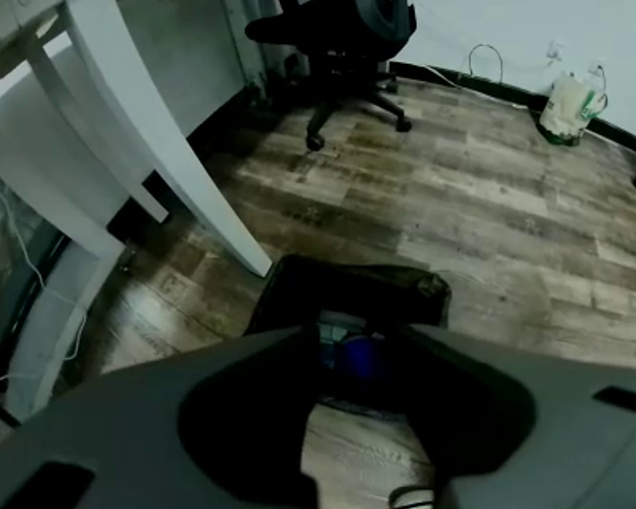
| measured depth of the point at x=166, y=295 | 0.722 m |
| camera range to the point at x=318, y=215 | 0.771 m |
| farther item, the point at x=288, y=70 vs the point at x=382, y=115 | the point at x=288, y=70 |
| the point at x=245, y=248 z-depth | 0.558 m |
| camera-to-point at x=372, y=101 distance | 0.853 m |
